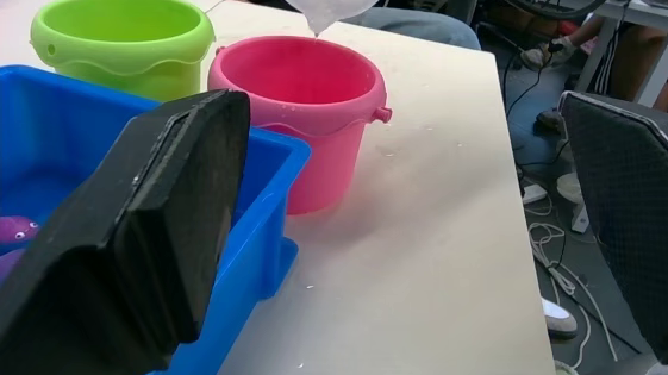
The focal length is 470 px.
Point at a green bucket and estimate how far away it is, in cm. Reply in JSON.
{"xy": [114, 54], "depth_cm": 28.9}
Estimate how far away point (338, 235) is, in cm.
31.1
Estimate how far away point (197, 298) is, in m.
0.069
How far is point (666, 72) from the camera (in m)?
1.038
